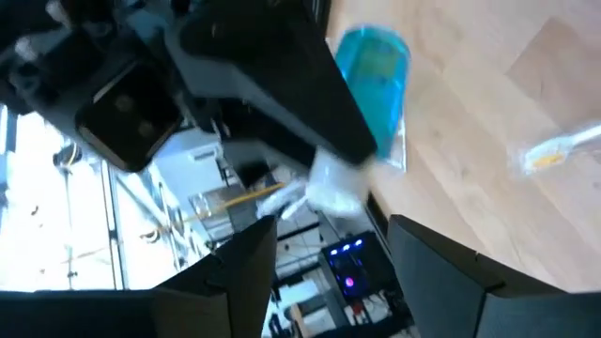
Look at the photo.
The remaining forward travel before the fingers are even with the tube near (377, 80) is 3.3 cm.
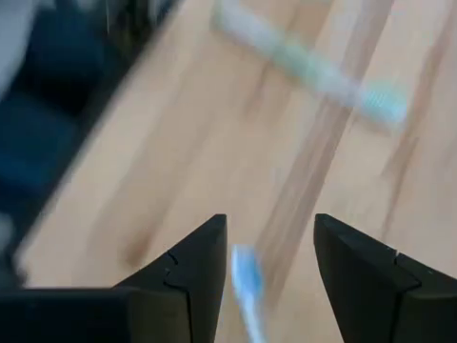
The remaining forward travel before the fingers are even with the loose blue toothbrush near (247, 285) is 6.3 cm.
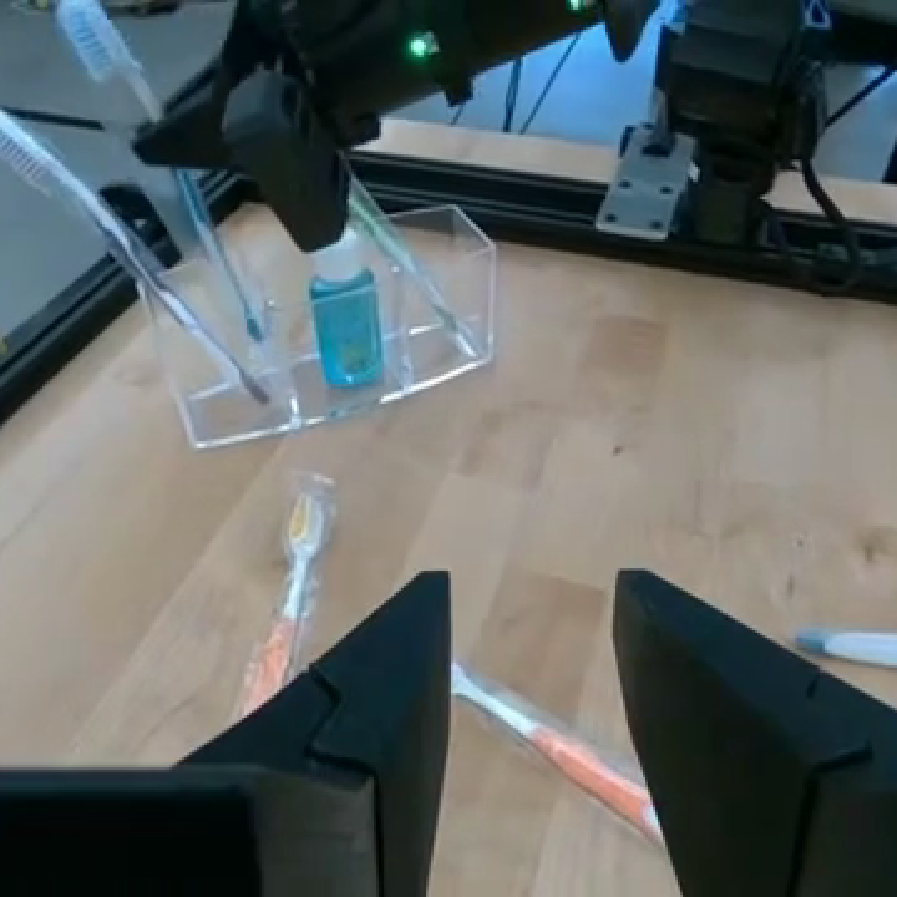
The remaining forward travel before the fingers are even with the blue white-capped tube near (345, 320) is 33.0 cm.
